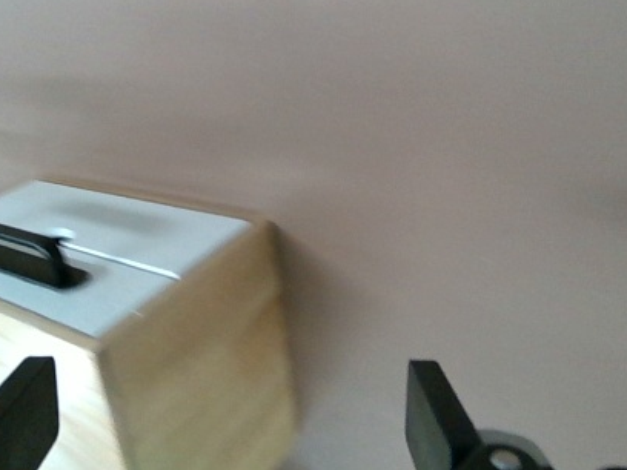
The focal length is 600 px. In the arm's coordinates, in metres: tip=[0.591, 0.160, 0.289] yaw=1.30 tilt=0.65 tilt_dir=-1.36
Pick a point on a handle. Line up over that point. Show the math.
Handle: at (13, 251)
Spot straight below the gripper: (504, 103)
Error right in the image ~ -0.337 m
Error up in the image ~ -0.143 m
Image right, in the arm's axes = (cos(yaw), sin(yaw)) = (cos(1.30), sin(1.30)) = (0.267, 0.964)
Image up, in the arm's axes = (-sin(yaw), cos(yaw)) = (-0.964, 0.267)
Move = error right * image right + error up * image up = -0.337 * (0.267, 0.964) + (-0.143) * (-0.964, 0.267) = (0.048, -0.363) m
Target = tip + move = (0.591, 0.160) + (0.048, -0.363) = (0.639, -0.203) m
Length of the move = sqrt(0.048**2 + (-0.363)**2) = 0.366 m
Lined up already (within 0.02 m)? 0.366 >= 0.02, so no
